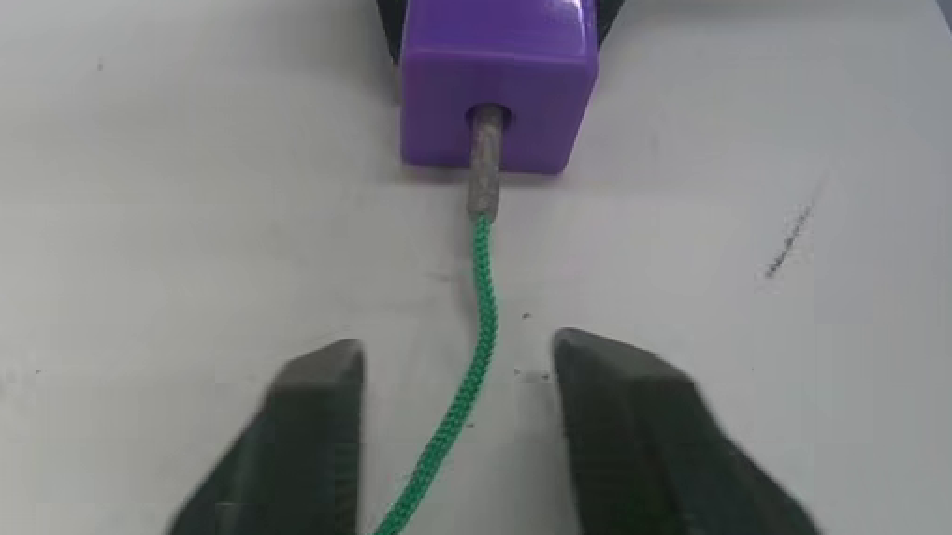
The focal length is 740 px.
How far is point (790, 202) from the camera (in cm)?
12.2
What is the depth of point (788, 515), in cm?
6.4
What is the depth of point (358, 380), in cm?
8.9
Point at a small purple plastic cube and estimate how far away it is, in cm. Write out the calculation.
Location: (500, 4)
Endpoints: (405, 43), (597, 53)
Size in the image = sqrt((597 - 405)**2 + (53 - 43)**2) = 192 px
Real size ~ 2.8 cm
Distance = focal length * real size / size in the image = 740 * 2.8 / 192 = 10.8 cm
